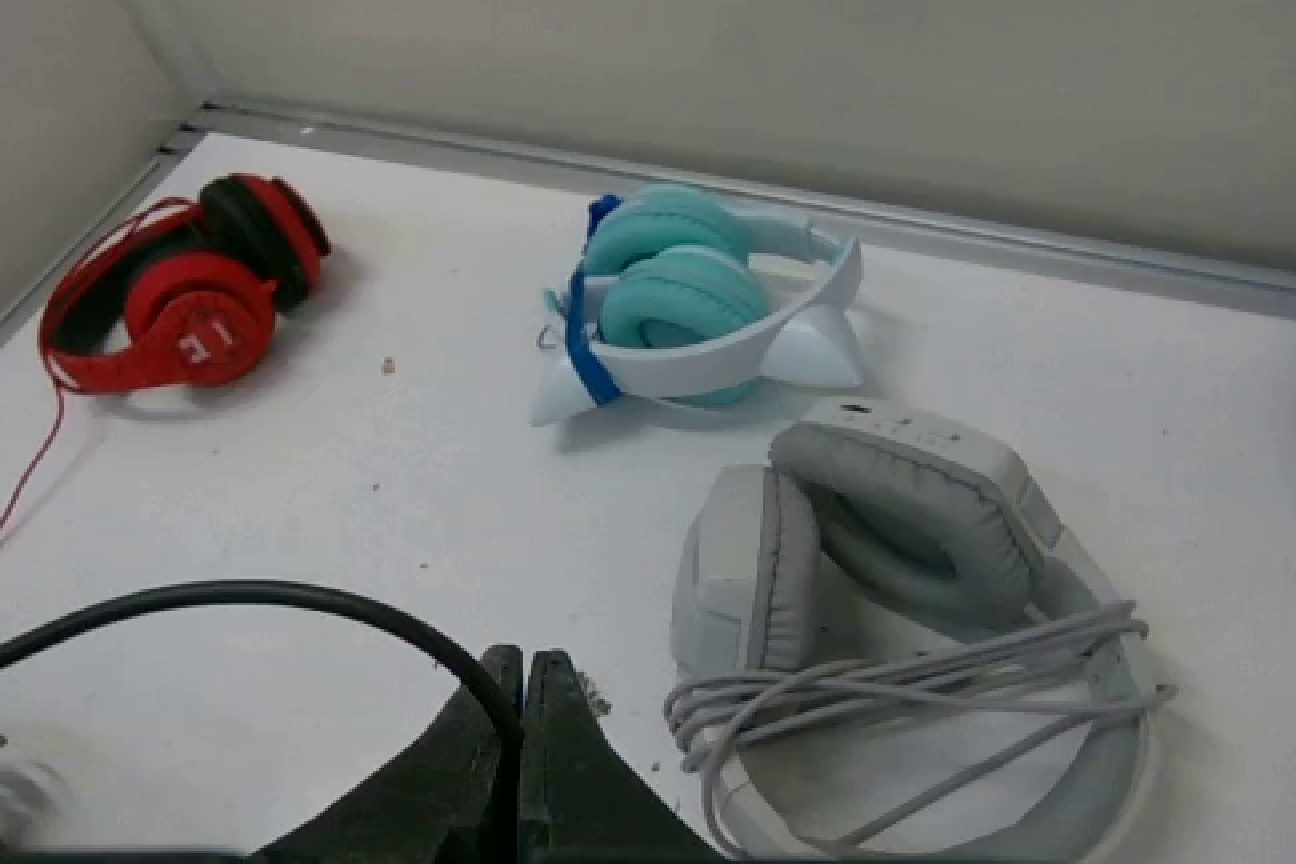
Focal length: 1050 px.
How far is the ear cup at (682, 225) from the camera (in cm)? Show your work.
Actual size ≈ 7.4 cm
Edges: (595, 232), (736, 221)
Size in pixels = √((736 - 595)² + (232 - 221)²) = 141 px
Depth = focal length × actual size / size in pixels = 1050 × 7.4 / 141 = 55.1 cm
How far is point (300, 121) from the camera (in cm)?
84.5
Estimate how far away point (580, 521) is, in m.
0.54
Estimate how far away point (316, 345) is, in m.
0.67
